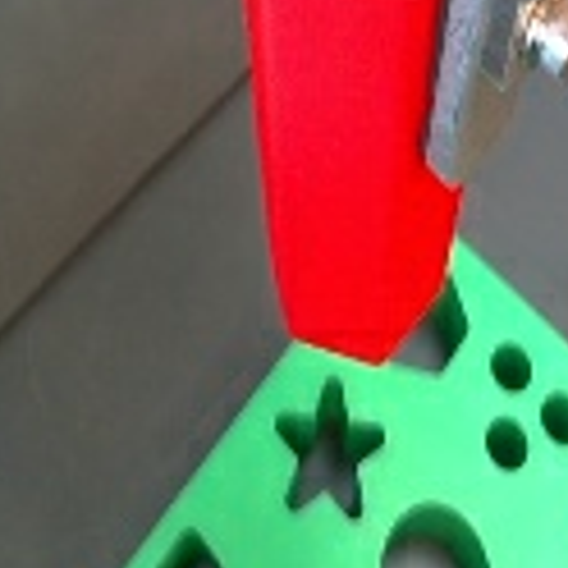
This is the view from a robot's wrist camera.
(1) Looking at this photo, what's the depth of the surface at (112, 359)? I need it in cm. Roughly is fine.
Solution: About 45 cm
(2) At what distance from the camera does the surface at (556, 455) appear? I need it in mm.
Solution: About 370 mm
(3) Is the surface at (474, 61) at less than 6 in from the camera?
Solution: Yes
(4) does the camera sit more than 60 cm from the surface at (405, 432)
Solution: No
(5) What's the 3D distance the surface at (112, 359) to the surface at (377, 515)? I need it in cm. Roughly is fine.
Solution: About 18 cm
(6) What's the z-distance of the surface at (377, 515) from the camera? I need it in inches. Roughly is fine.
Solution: About 14 in
